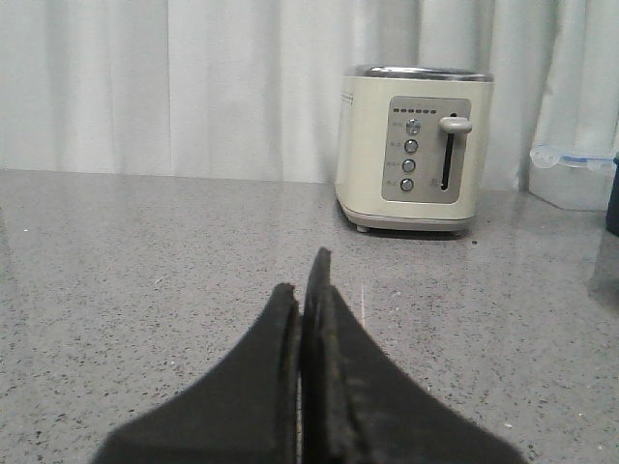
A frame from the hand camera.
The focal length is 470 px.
What depth would a depth sensor at the camera report for the point at (76,324) in cm? A rough figure will do.
33 cm
Does the point at (440,149) lie farther from the camera than the point at (89,87)? Write 1 for yes and 0 for no.
0
What's the distance from my viewpoint to the point at (492,355) in cm? A rough figure will do.
31 cm
From where this photo was taken, how far away is the point at (58,283) in cm? A rough figure will do.
38 cm
The point at (545,230) — depth in cm? A rough figure will do.
57 cm
How far does the point at (337,425) lie from the point of view of this shot in cm? A rough figure will do.
7 cm
Judging from the image, how far is the point at (58,283) from the point at (89,87) in cm? A rough figure will do.
45 cm
What is the Euclidean distance between the point at (492,355) and the point at (337,425) in cm? A rough figure will do.
27 cm
